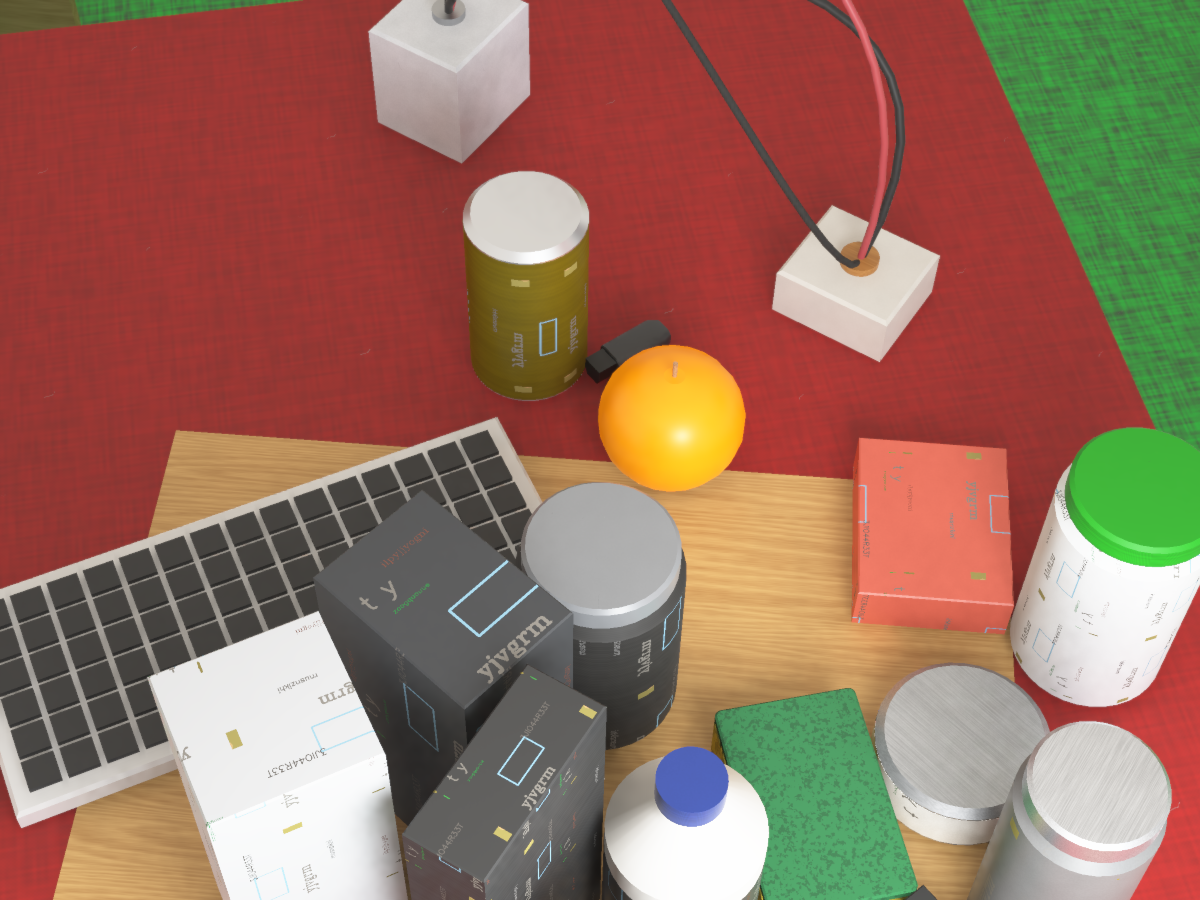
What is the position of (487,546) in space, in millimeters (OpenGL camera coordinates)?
(-48, -41, -832)

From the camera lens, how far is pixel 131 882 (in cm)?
92.8

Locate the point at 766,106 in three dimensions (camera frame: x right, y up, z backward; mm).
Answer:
(106, 218, -1248)

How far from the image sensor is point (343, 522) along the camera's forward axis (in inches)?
40.73

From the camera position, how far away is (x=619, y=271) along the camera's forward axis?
45.78 inches

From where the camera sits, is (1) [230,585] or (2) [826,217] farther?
(2) [826,217]

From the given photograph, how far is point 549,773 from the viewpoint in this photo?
76.0cm

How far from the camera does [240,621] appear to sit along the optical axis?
99.4 cm

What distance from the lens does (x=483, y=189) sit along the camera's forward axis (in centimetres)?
103.3

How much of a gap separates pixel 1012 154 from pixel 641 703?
48.0 cm

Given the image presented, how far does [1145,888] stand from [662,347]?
0.36 m

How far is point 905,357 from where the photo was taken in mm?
1127

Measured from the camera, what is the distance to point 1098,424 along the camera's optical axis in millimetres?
1100

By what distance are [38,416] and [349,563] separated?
0.34 metres

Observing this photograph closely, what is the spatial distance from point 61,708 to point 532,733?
1.011 feet

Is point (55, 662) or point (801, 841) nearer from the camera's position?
point (801, 841)
